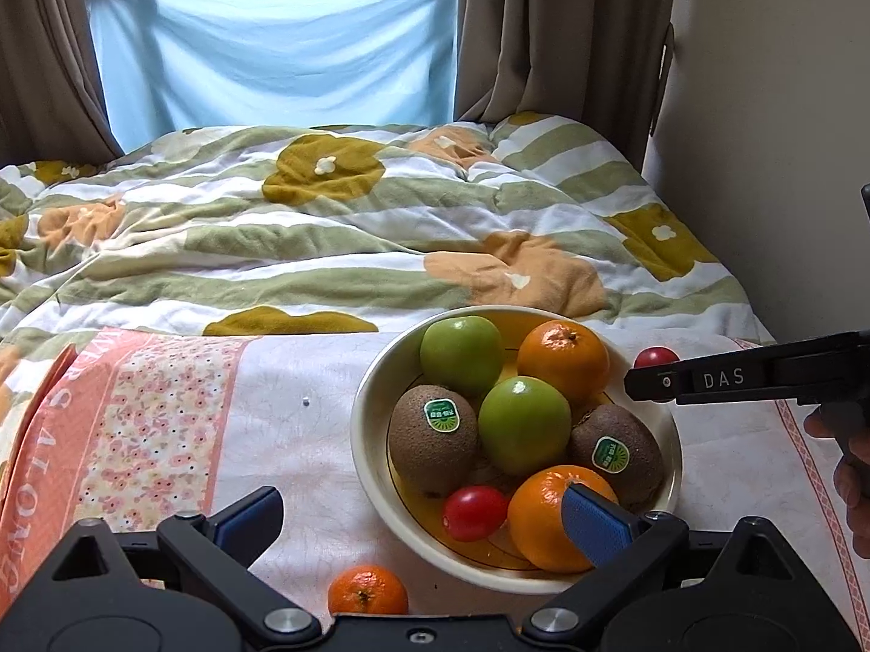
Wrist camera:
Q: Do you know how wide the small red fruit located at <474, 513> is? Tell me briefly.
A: About 3.3 centimetres.
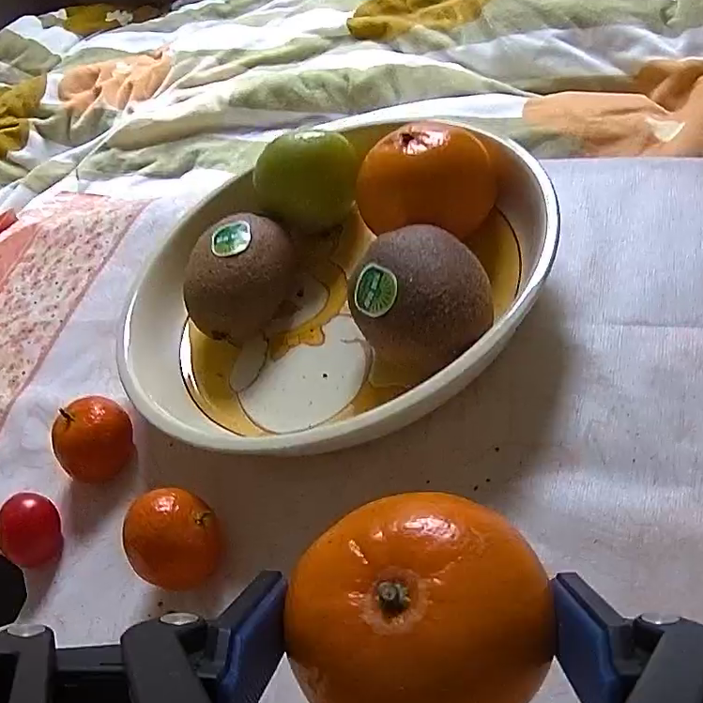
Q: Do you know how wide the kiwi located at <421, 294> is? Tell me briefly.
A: About 5.0 centimetres.
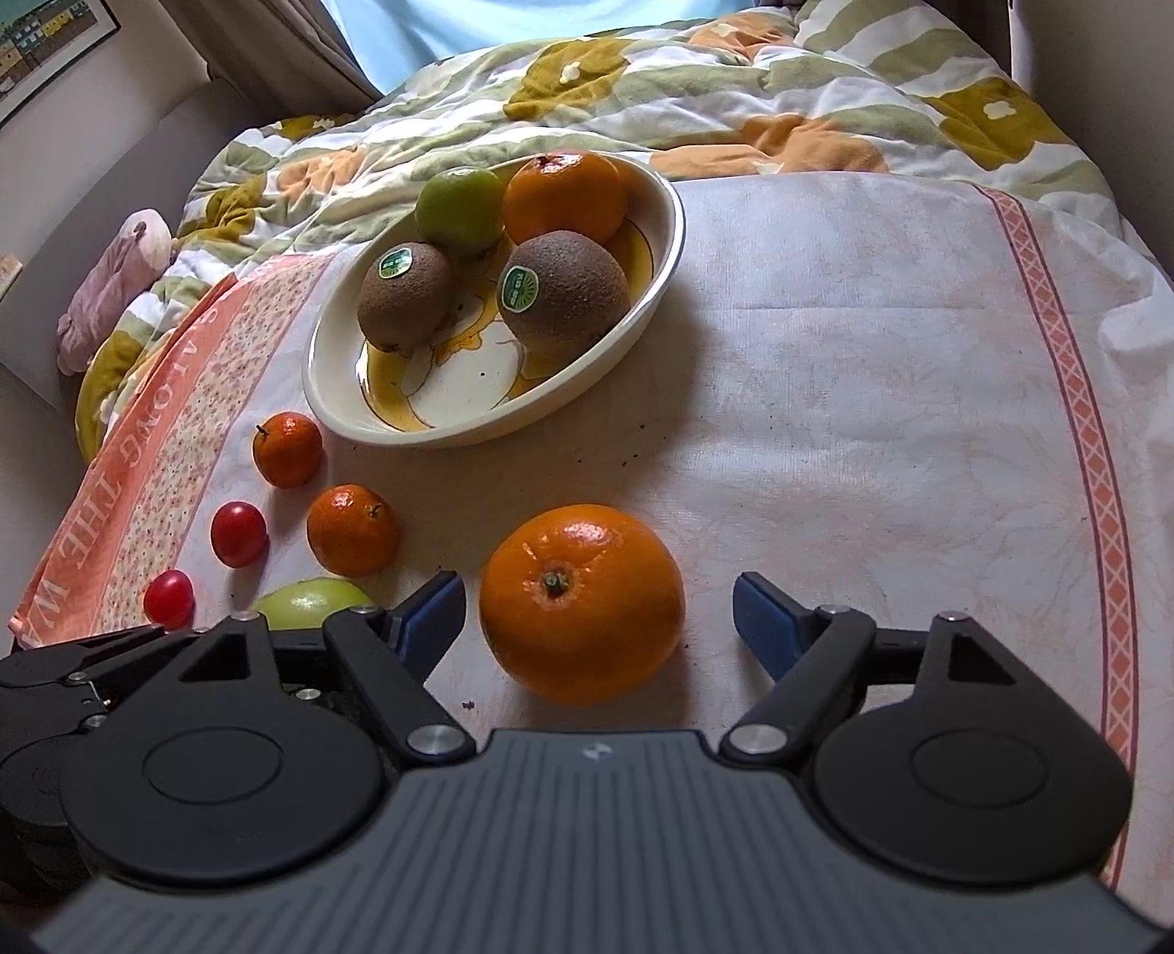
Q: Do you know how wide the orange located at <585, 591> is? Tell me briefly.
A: About 5.7 centimetres.
